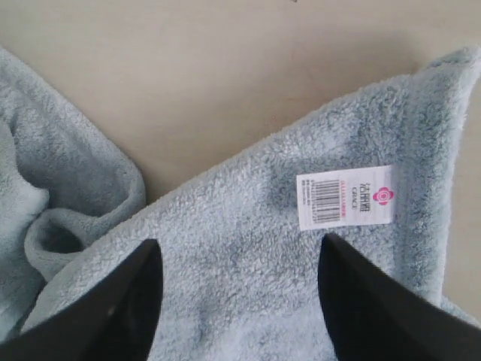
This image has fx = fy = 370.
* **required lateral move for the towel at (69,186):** Left.
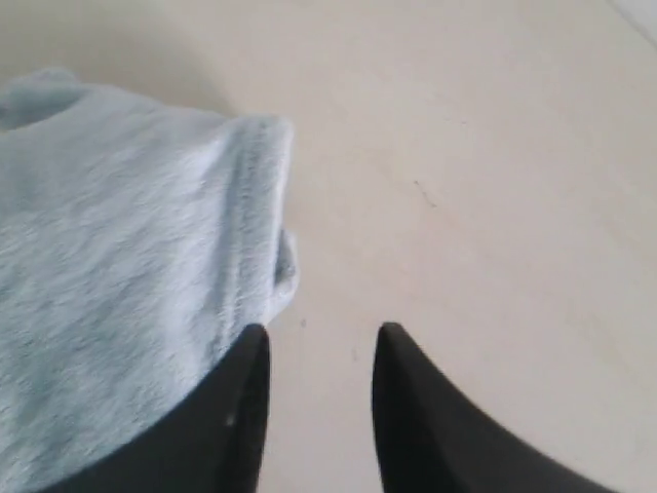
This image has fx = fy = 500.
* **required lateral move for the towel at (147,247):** Left.
